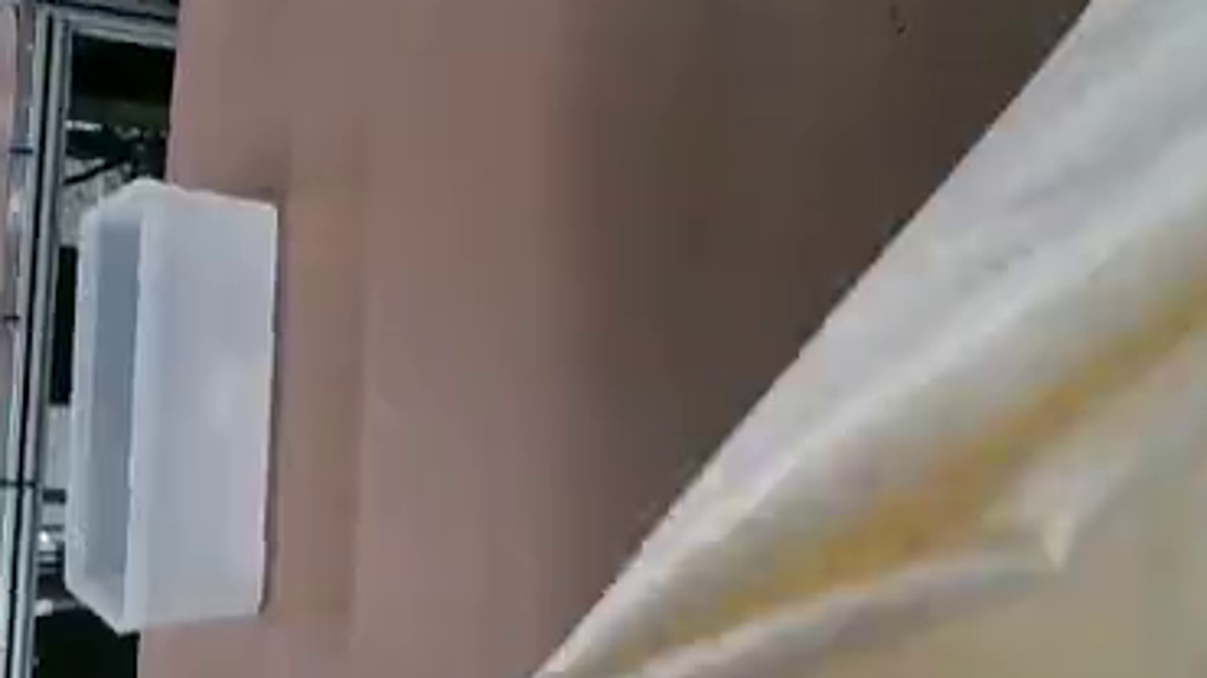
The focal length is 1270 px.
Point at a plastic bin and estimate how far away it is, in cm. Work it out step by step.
Pixel: (174, 265)
Edge pixels: (162, 622), (180, 189)
Size in pixels = √((180 − 162)² + (622 − 189)²) = 433 px
True size ≈ 30.0 cm
Depth = focal length × true size ÷ size in pixels = 1270 × 30.0 ÷ 433 = 88.0 cm
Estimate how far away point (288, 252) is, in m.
0.891
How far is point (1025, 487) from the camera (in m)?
0.163
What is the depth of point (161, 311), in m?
0.870
